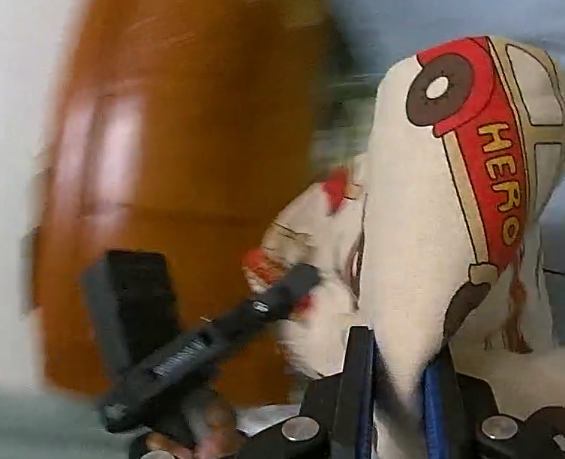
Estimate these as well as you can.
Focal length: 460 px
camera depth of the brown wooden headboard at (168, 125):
97.3 cm
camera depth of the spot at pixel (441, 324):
9.6 cm
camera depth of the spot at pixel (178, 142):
97.7 cm
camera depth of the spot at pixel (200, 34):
96.7 cm
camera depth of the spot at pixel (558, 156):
10.0 cm
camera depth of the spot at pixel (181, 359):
23.7 cm
